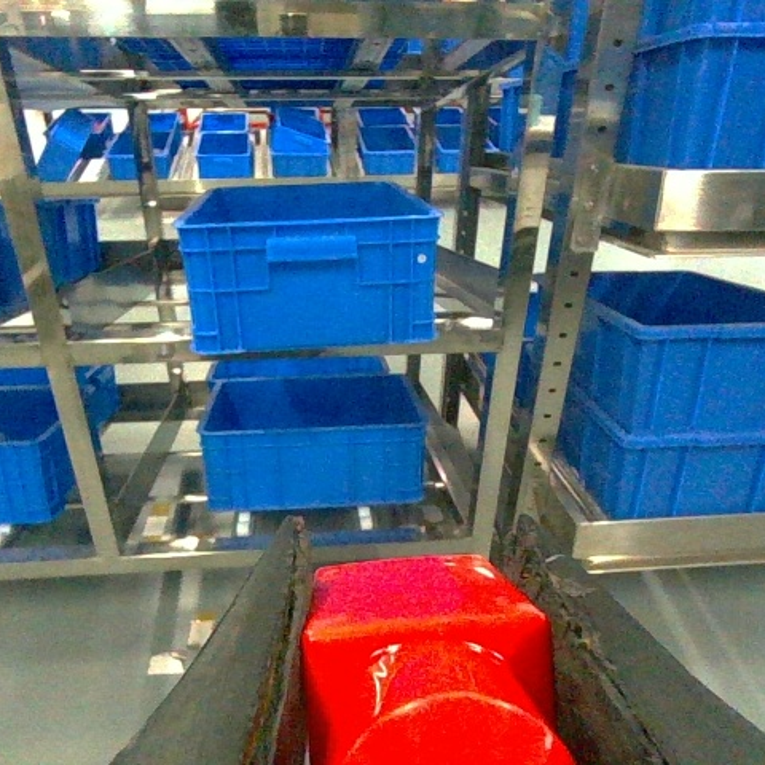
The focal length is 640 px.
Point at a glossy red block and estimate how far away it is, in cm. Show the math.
Position in the image: (426, 654)
Opposite edges: (302, 659), (552, 659)
Size in pixels = 552 - 302 = 250 px
Real size ≈ 3.1 cm
Distance = focal length · real size / size in pixels = 640 · 3.1 / 250 = 7.9 cm
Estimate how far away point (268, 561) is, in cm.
7.9
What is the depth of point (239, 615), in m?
0.072
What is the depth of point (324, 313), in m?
0.798
